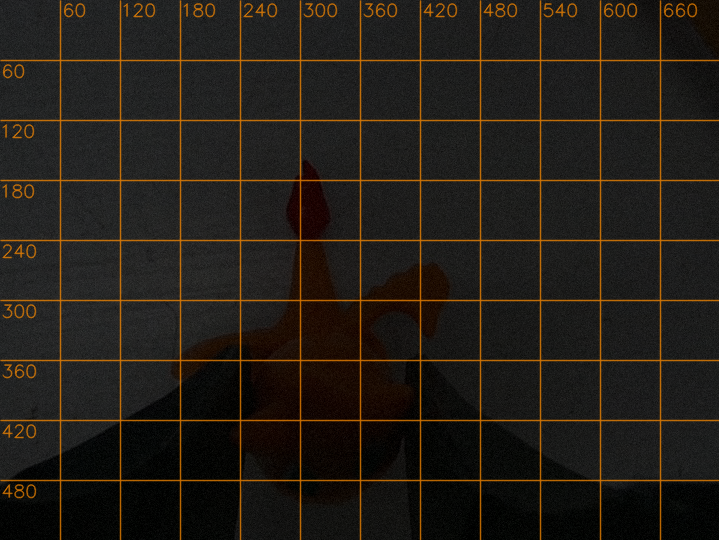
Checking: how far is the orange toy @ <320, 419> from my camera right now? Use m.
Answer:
Around 0.125 metres
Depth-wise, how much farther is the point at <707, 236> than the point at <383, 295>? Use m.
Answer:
Around 0.048 metres
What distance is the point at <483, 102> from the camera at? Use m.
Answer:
Around 0.199 metres
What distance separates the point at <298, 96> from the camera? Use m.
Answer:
Around 0.191 metres
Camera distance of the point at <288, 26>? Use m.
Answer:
Around 0.192 metres
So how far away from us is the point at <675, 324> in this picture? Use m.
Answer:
Around 0.202 metres
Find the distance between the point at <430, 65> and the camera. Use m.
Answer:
Around 0.198 metres
